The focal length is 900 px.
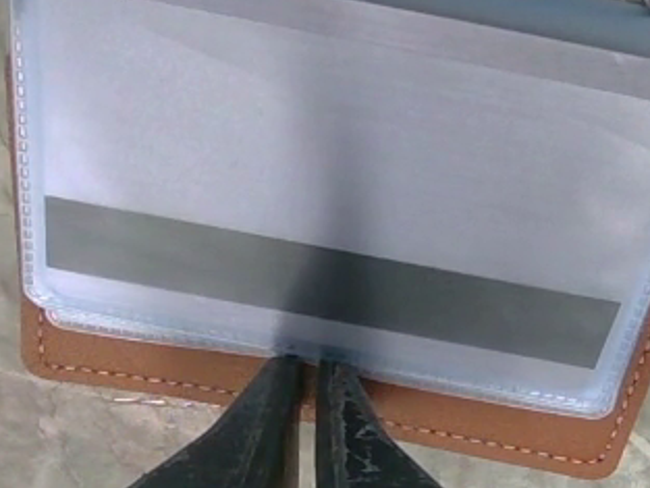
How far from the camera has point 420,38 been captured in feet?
0.374

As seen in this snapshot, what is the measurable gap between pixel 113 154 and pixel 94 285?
23 mm

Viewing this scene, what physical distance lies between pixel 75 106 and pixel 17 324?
0.171 feet

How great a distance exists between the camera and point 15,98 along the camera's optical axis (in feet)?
0.414

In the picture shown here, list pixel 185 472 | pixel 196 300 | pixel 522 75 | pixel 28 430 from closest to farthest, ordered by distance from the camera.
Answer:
1. pixel 185 472
2. pixel 522 75
3. pixel 196 300
4. pixel 28 430

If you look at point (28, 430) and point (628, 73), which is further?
point (28, 430)

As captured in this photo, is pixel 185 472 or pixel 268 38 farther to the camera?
pixel 268 38

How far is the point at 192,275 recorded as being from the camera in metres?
0.135

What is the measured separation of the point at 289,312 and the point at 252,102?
34 mm

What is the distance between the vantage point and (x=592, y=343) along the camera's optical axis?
5.27 inches

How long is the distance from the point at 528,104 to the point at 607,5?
17 millimetres

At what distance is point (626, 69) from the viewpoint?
0.113 metres

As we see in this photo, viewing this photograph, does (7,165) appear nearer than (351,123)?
No

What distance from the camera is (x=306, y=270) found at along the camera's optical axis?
13.3 centimetres

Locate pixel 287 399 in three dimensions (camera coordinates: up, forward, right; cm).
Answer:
(-2.1, 12.2, -0.5)

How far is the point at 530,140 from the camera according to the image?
119 mm

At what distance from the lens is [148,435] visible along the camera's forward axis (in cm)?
16.5

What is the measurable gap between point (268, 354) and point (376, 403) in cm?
2.1

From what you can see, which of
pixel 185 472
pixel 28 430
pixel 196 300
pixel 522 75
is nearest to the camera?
pixel 185 472

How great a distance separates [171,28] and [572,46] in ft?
0.167

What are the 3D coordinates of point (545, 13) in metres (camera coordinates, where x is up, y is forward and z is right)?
(0.029, 0.115, 0.028)

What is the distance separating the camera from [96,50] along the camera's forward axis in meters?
0.120

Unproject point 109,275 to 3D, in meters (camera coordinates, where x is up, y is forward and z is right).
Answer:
(-0.005, 0.137, -0.033)
